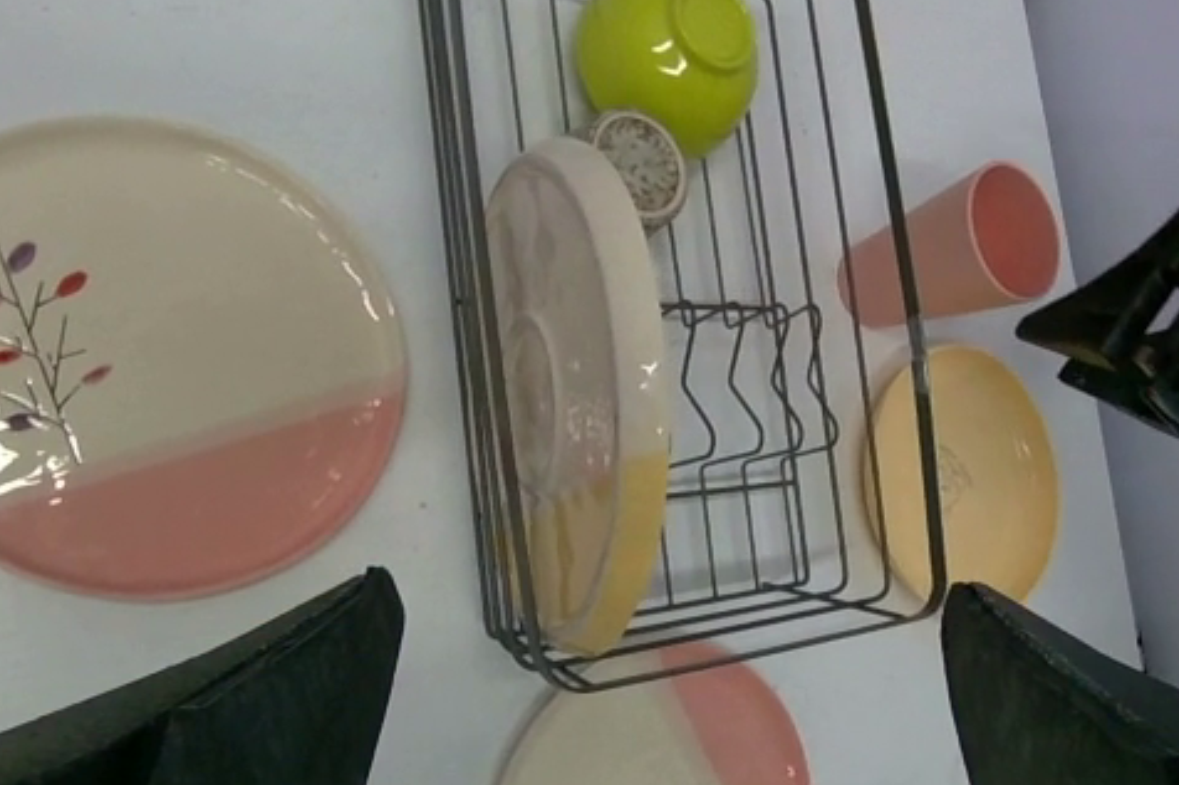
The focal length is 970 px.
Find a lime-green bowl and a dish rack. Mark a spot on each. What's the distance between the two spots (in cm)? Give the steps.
Lime-green bowl: at (665, 30), depth: about 51.7 cm
Dish rack: at (774, 563), depth: about 61.2 cm
Difference in the image plane: about 30.0 cm
Depth difference = 61.2 - 51.7 = 9.5 cm
Total distance = sqrt(difference in the image plane^2 + depth difference^2) = sqrt(30.0^2 + 9.5^2) = 31.5 cm
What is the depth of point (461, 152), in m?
0.487
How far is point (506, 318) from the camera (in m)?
0.387
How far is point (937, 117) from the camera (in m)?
0.761
